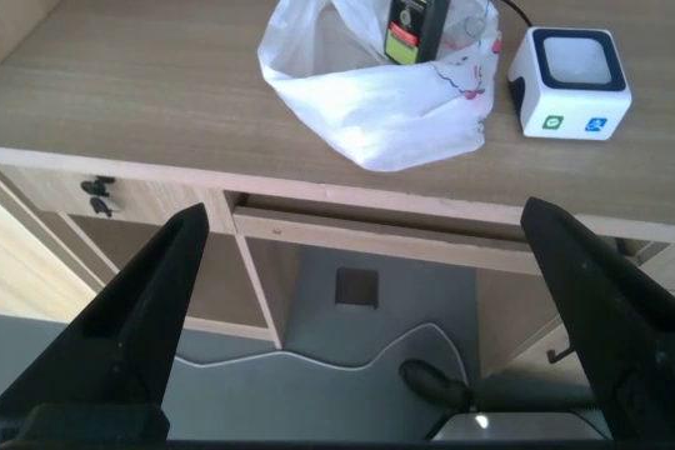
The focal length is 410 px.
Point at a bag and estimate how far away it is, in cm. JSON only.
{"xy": [376, 86], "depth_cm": 36.9}
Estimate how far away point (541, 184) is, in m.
0.42
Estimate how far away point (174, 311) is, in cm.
10.5
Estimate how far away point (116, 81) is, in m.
0.50
